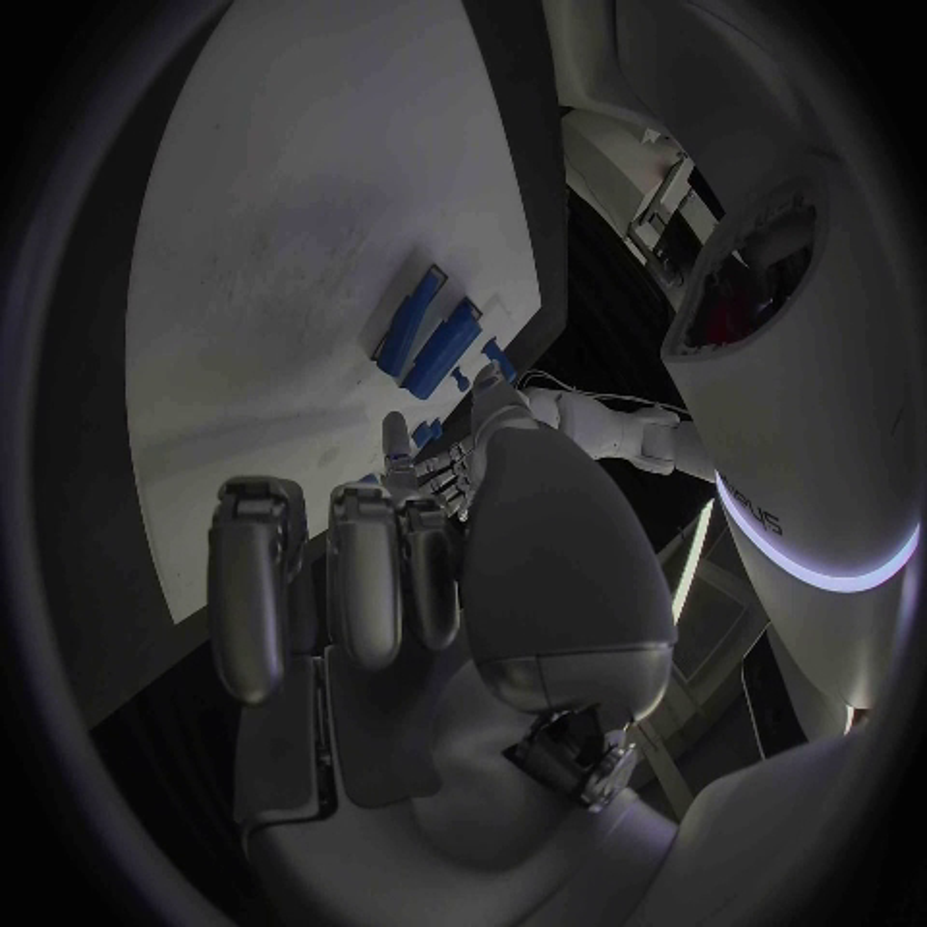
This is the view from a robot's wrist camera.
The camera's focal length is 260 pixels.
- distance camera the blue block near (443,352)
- 161 millimetres.
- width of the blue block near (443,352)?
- 23 millimetres.
